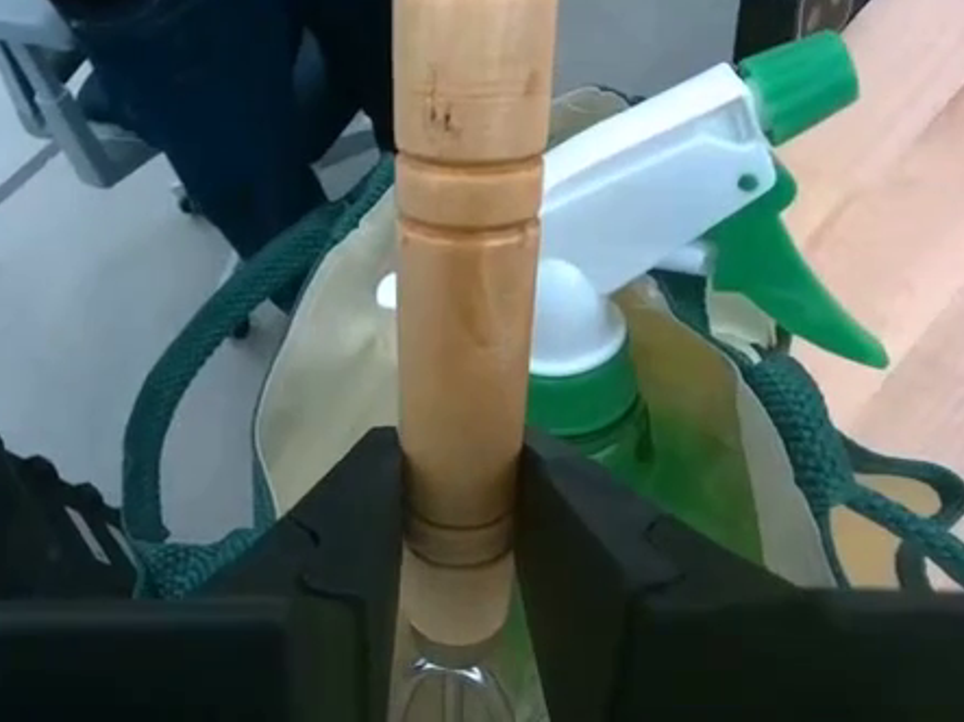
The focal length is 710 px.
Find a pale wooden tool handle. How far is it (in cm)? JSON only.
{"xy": [473, 1], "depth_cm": 7.0}
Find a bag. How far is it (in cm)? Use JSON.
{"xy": [725, 418], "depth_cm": 12.3}
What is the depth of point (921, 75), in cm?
30.3
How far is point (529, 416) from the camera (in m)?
0.14
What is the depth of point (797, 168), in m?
0.30
